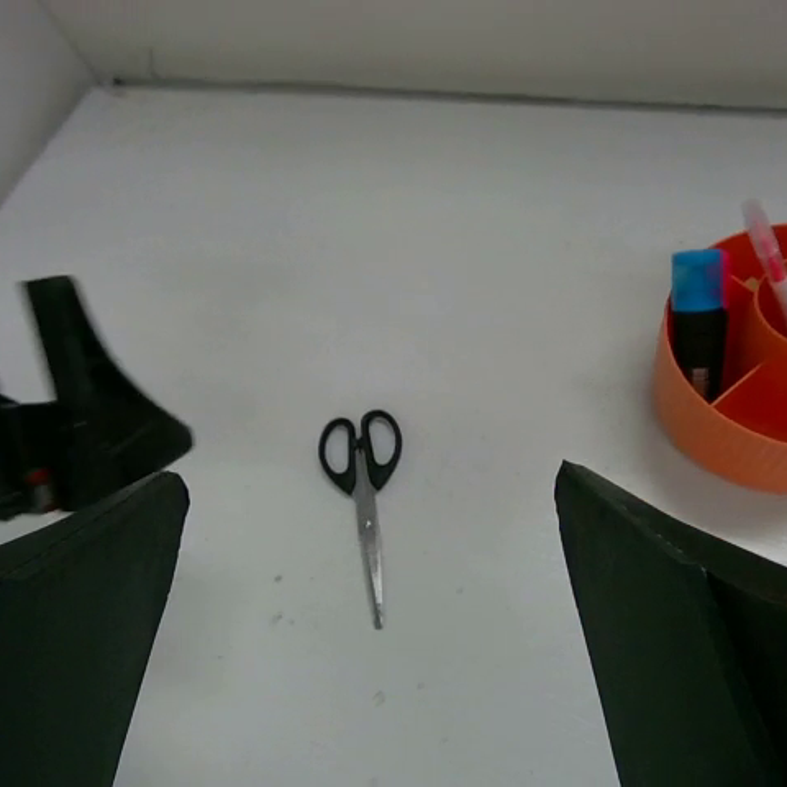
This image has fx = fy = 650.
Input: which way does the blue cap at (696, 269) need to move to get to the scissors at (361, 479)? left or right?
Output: left
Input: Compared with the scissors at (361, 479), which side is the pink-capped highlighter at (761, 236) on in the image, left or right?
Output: right
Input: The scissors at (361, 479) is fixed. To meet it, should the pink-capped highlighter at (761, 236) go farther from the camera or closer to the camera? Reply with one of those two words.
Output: farther
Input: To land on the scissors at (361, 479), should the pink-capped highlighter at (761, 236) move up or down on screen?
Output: down
